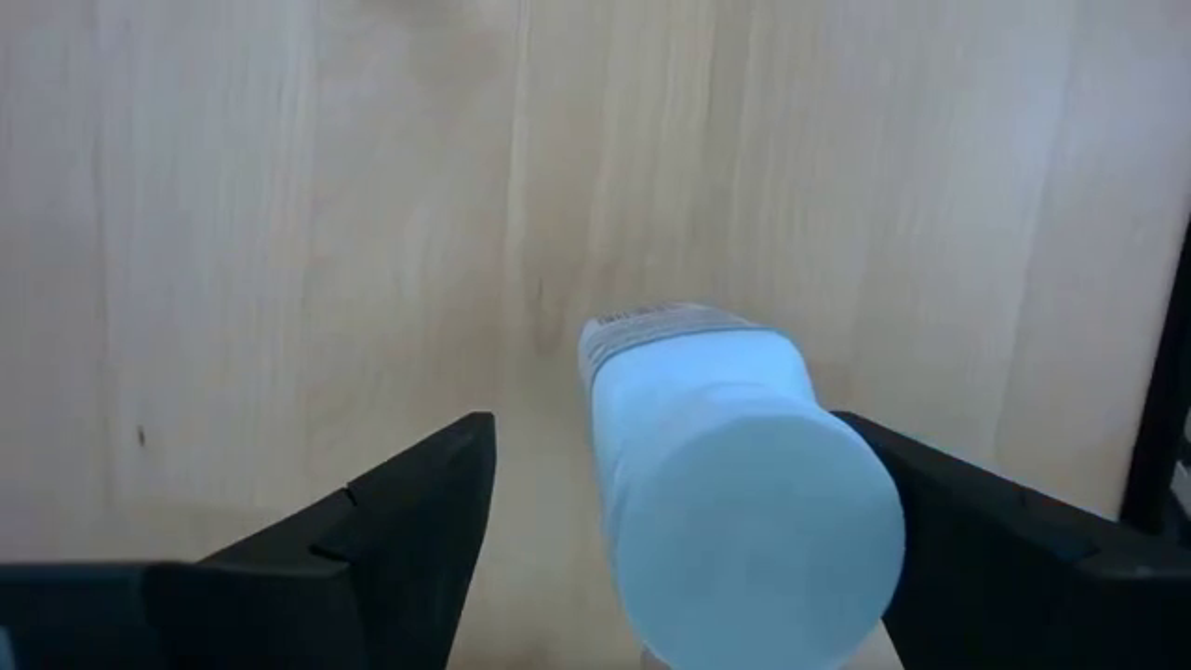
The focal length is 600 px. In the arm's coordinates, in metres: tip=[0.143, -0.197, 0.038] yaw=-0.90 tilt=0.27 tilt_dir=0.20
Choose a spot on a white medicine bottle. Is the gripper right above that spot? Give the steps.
White medicine bottle: at (717, 447)
Spot straight below the gripper: (656, 445)
Offset right in the image ≈ -0.001 m
Offset up in the image ≈ 0.011 m
Image right, in the arm's axes = (cos(yaw), sin(yaw)) = (cos(-0.90), sin(-0.90)) = (0.622, -0.783)
Image up, in the arm's axes = (-sin(yaw), cos(yaw)) = (0.783, 0.622)
Move = offset right · image right + offset up · image up = -0.001 · (0.622, -0.783) + 0.011 · (0.783, 0.622) = (0.008, 0.008) m
New position = tip + move = (0.143, -0.197) + (0.008, 0.008) = (0.151, -0.189) m
Length of the move = √(0.008² + 0.008²) = 0.011 m
Lined up (within 0.02 m)? 0.011 < 0.02, so yes
